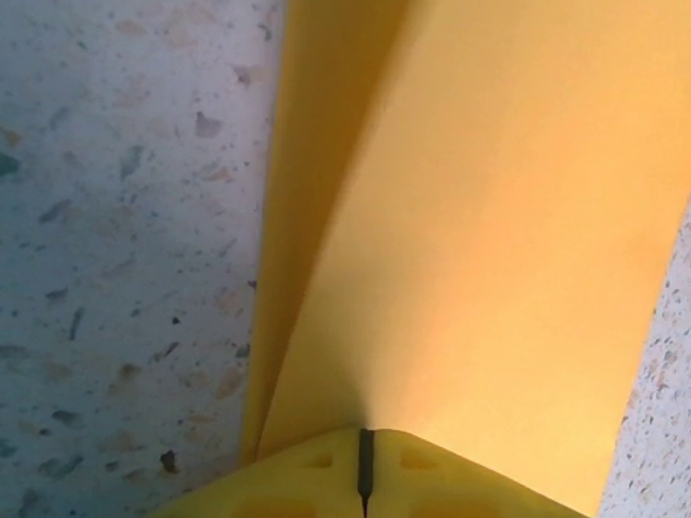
1. Has the sheet at pixel (512,155) got more than 60 millimetres of space between it and the camera?
yes
2. For the log: distance between point (487,111) and the sheet at pixel (512,155)? Roughly is fine.
About 10 millimetres, straight-line.
3. Do you think point (129,174) or point (487,111) is closer to the camera?
Point (129,174) sits closer.
4. Depth of point (303,338) from the viewer? Roughly is fine.
82 millimetres from the camera.
5. For this image, is the camera closer to point (144,486) or not, when compared with point (640,370)?
yes
6. Determine the distance from point (129,174) to point (273,229). Roughly is fine.
It comes to 19 millimetres.
7. Report the depth value at point (273,229). Roughly is fine.
Depth: 74 millimetres.
8. Please report the distance between the lens and point (465,418). Roughly is fine.
Point (465,418) sits about 106 millimetres away.
